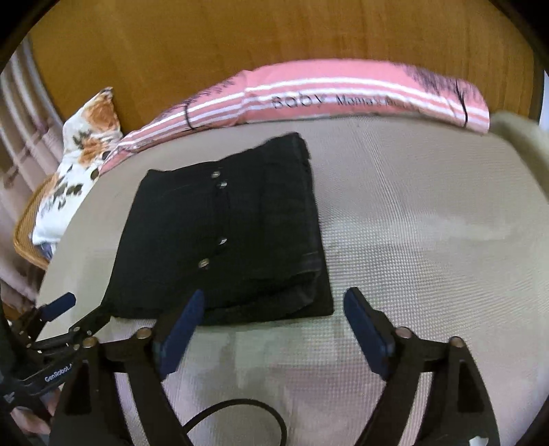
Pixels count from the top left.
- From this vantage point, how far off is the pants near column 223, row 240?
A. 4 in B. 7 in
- B.
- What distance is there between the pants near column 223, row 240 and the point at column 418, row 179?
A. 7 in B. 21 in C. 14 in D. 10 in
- D.
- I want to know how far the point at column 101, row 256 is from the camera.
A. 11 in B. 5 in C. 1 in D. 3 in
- A.
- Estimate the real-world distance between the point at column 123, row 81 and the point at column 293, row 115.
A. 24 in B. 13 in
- A.
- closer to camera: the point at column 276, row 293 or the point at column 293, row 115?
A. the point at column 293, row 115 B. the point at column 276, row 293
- B.
